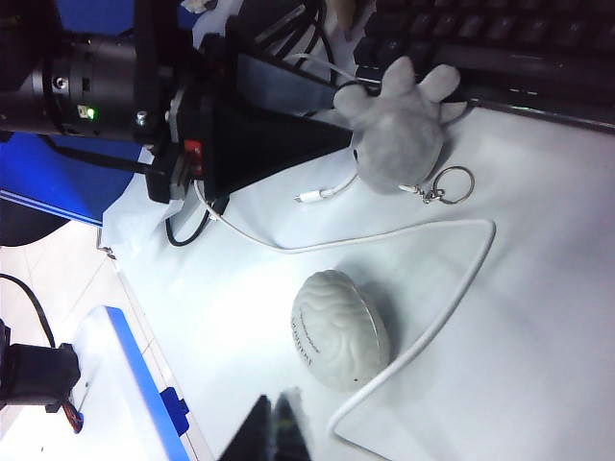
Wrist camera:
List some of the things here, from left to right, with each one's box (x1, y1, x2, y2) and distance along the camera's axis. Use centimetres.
white usb cable: [294, 173, 357, 204]; 33.7 cm
gray plush keychain: [316, 57, 467, 194]; 24.8 cm
black keyboard: [355, 0, 615, 131]; 22.8 cm

